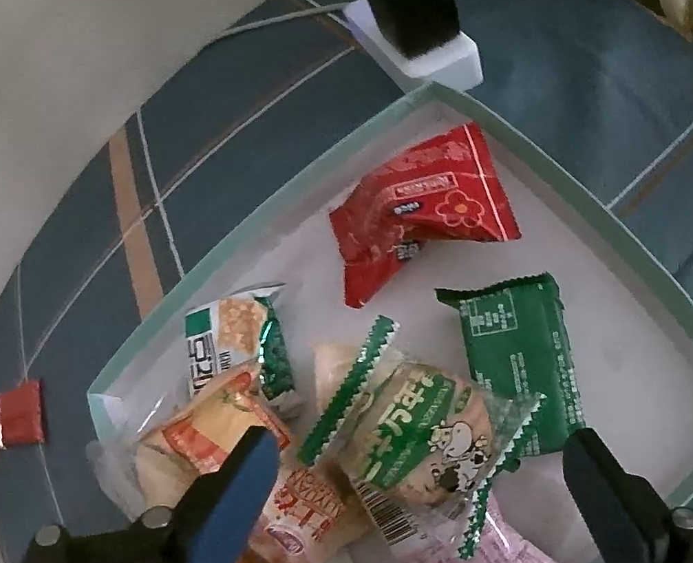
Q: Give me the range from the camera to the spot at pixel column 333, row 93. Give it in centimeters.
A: Around 27.8 cm.
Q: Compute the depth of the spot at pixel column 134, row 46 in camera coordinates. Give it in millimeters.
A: That's 339 mm.
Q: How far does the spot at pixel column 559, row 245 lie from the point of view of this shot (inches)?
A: I'd say 7.2 in.
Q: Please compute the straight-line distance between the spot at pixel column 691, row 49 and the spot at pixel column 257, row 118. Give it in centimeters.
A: Roughly 32.6 cm.
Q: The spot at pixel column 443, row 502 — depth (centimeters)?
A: Somewhere near 11.9 cm.
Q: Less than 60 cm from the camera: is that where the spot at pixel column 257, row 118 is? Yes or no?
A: yes
